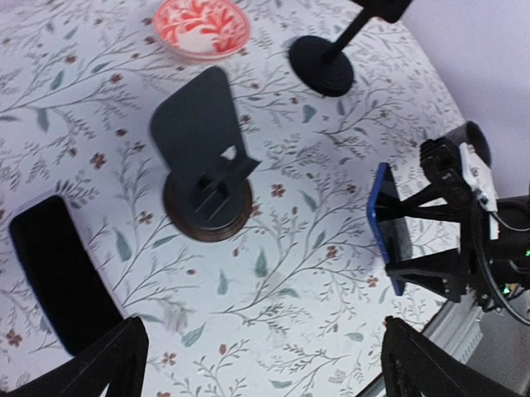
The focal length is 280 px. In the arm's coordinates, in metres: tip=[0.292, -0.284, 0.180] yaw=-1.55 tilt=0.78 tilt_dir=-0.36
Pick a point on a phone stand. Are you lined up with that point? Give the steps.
Phone stand: at (204, 157)
Spot straight below the gripper: (200, 295)
Offset right in the image ≈ -0.012 m
Offset up in the image ≈ 0.102 m
Image right, in the arm's axes = (cos(yaw), sin(yaw)) = (cos(-1.55), sin(-1.55)) = (0.021, -1.000)
Image up, in the arm's axes = (-sin(yaw), cos(yaw)) = (1.000, 0.021)
Move = offset right * image right + offset up * image up = -0.012 * (0.021, -1.000) + 0.102 * (1.000, 0.021) = (0.102, 0.014) m
Goal = tip + move = (0.292, -0.284) + (0.102, 0.014) = (0.394, -0.270) m
Distance to move = sqrt(0.102^2 + 0.014^2) = 0.103 m
Lined up (within 0.02 m)? 0.103 >= 0.02, so no
